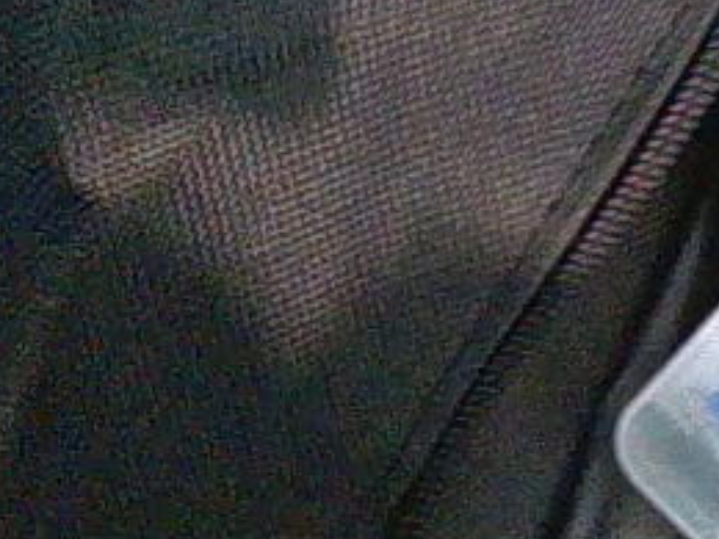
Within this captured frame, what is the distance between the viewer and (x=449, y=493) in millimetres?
128

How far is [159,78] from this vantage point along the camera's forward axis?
4.20 inches

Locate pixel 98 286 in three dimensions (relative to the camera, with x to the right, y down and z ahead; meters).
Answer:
(-0.025, 0.002, 0.108)

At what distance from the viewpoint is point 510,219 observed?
122 mm

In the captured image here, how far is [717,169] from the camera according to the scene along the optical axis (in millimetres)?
137

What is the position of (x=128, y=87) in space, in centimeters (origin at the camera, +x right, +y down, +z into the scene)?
(-2.2, -1.7, 10.6)

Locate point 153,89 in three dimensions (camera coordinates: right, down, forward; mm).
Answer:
(-19, -17, 107)

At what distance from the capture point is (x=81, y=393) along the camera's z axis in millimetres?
108

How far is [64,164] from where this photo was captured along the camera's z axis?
0.344 ft

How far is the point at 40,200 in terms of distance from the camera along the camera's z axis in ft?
0.341

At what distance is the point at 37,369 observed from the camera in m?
0.106

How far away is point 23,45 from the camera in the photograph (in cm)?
10.1
